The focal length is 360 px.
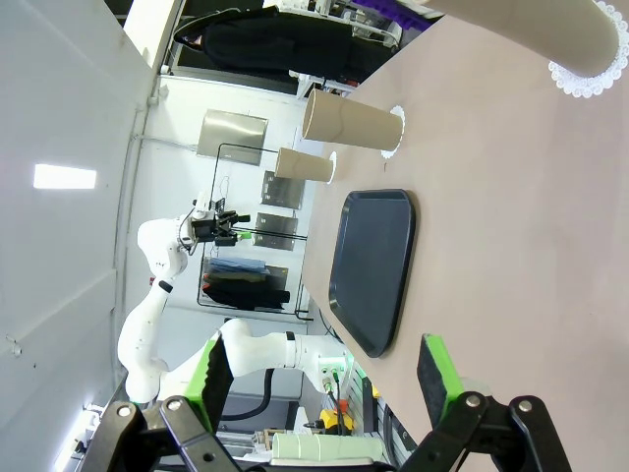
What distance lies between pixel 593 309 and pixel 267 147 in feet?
14.308

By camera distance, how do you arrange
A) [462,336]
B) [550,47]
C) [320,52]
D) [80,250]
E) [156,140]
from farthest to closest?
[156,140] → [80,250] → [320,52] → [462,336] → [550,47]

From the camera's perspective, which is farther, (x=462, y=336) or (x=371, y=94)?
(x=371, y=94)

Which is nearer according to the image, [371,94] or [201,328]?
[371,94]

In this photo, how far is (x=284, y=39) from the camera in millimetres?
2030

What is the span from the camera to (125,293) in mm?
4156

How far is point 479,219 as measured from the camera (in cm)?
35.1

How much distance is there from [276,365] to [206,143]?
3.765 meters

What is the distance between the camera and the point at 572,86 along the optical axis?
22.6 cm

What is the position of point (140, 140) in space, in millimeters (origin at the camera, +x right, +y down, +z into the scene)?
(-2229, -1303, 3924)

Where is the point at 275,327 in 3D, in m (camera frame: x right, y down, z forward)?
(-0.555, 1.050, 4.419)

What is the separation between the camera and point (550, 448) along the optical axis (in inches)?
2.75

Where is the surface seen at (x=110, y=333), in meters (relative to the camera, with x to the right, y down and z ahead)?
(-2.683, 1.140, 3.950)

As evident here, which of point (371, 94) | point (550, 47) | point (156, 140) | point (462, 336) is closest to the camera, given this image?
point (550, 47)

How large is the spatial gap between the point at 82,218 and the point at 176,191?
1451 mm

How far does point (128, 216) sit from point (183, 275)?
103.8 centimetres

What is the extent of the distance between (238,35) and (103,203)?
7.769 ft

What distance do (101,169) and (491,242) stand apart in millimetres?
3720

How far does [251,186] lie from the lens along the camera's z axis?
4294 mm

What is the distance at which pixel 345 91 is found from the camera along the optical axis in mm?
3138

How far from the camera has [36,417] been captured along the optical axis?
2018 mm

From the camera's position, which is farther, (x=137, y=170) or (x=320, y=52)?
(x=137, y=170)

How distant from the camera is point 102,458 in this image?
3.10 inches
